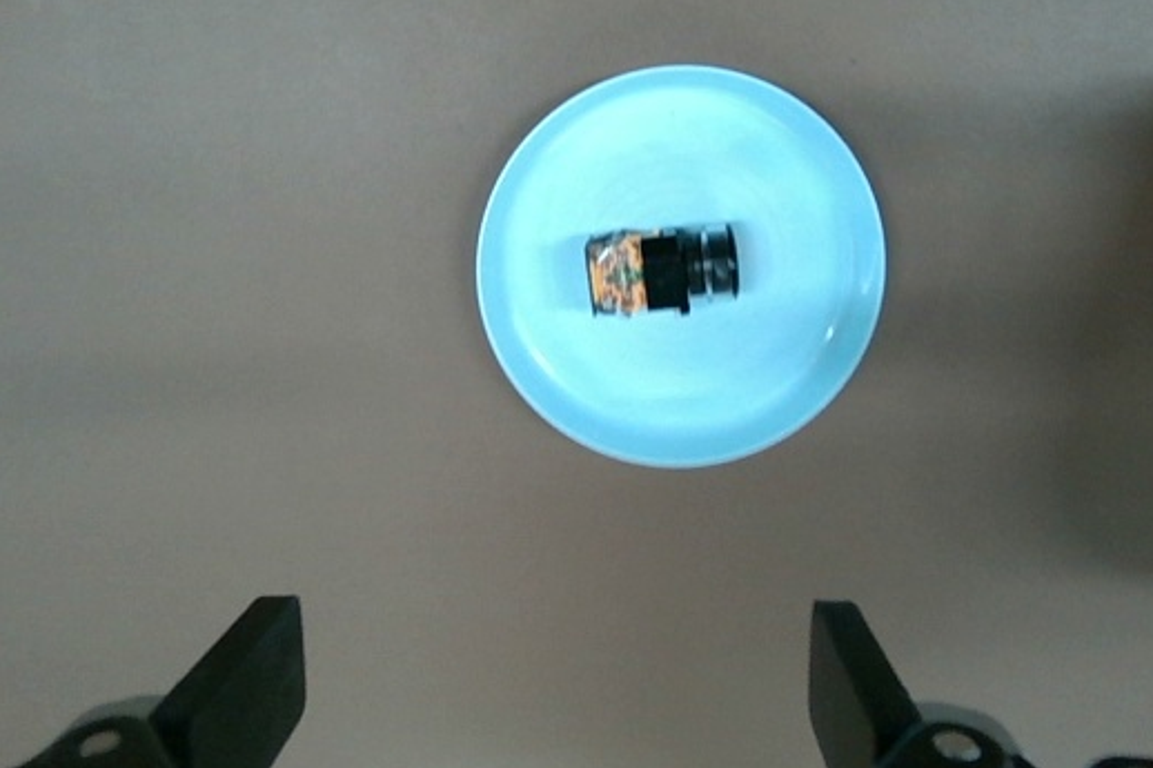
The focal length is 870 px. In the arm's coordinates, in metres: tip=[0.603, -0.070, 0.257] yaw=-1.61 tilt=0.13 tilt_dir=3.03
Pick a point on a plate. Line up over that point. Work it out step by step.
Plate: pixel (559, 370)
Where the gripper would land: (593, 333)
Error right in the picture ≈ -0.016 m
Error up in the picture ≈ -0.018 m
Picture right, in the arm's axes = (cos(yaw), sin(yaw)) = (cos(-1.61), sin(-1.61)) = (-0.039, -0.999)
Picture up, in the arm's axes = (-sin(yaw), cos(yaw)) = (0.999, -0.039)
Move = error right × picture right + error up × picture up = -0.016 × (-0.039, -0.999) + (-0.018) × (0.999, -0.039) = (-0.017, 0.017) m
Goal = tip + move = (0.603, -0.070) + (-0.017, 0.017) = (0.586, -0.053) m
Length of the move = √((-0.017)² + 0.017²) = 0.024 m
Lined up before moving (within 0.02 m)? 0.024 ≥ 0.02, so no
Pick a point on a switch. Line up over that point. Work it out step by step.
Switch: pixel (664, 270)
Where the gripper would land: (593, 333)
Error right in the picture ≈ 0.033 m
Error up in the picture ≈ 0.035 m
Picture right, in the arm's axes = (cos(yaw), sin(yaw)) = (cos(-1.61), sin(-1.61)) = (-0.039, -0.999)
Picture up, in the arm's axes = (-sin(yaw), cos(yaw)) = (0.999, -0.039)
Move = error right × picture right + error up × picture up = 0.033 × (-0.039, -0.999) + 0.035 × (0.999, -0.039) = (0.034, -0.034) m
Goal = tip + move = (0.603, -0.070) + (0.034, -0.034) = (0.637, -0.104) m
Length of the move = √(0.034² + (-0.034)²) = 0.048 m
Lined up before moving (within 0.02 m)? 0.048 ≥ 0.02, so no
